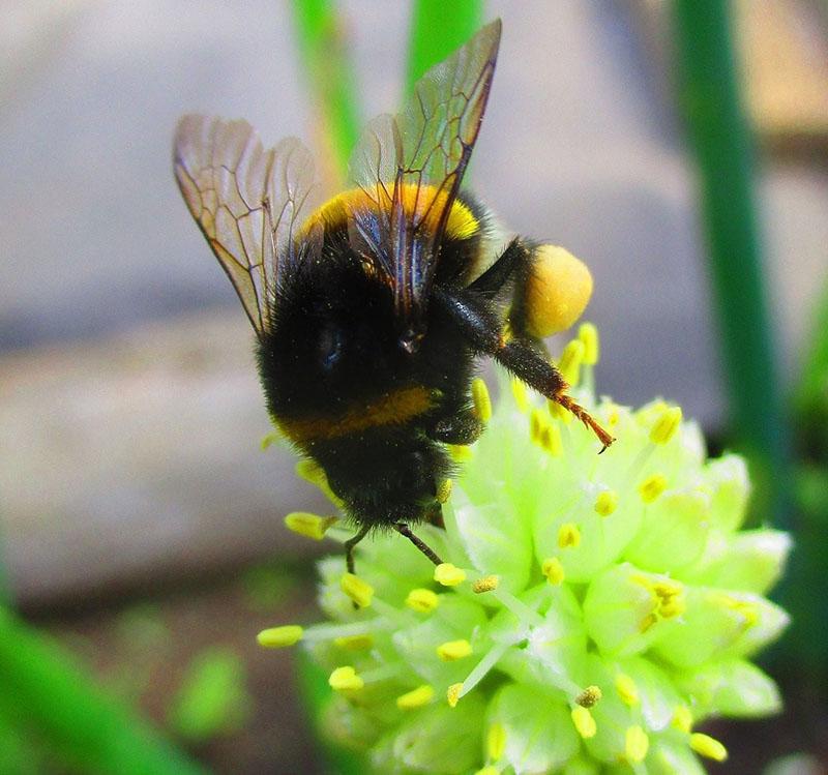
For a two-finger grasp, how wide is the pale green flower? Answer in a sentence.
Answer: My estimate is 22 mm.
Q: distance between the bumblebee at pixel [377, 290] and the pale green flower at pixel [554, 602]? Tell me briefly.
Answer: Estimated: 17 mm.
